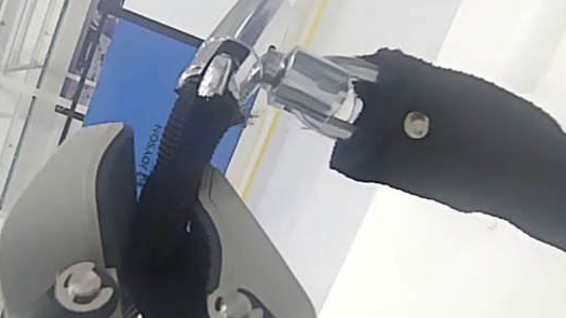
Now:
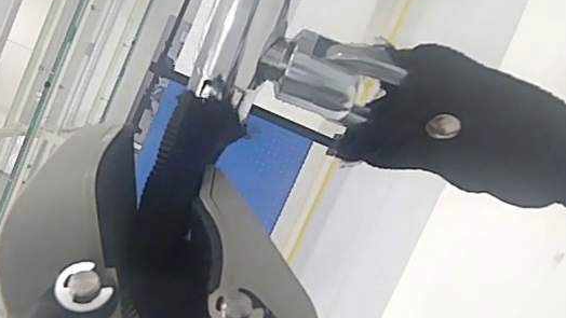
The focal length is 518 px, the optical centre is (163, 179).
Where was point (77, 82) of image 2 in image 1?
[19, 17]
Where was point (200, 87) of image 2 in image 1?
moved
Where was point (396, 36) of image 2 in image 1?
out of view
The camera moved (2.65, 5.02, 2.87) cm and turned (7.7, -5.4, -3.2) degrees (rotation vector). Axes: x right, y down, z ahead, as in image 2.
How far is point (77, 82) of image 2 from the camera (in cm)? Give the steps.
In image 1: (19, 17)
Lens distortion: small
Without the rotation = (19, 17) rotated by (-7.7, 5.4, 3.2) degrees = (81, 87)
Parallax in y = 87 - 82 = 5 px, too small to triangulate
Depth ≈ 545.8 cm
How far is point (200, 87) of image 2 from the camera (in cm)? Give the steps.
In image 1: it moved, so can't triangulate
Depth ≈ 11.4 cm
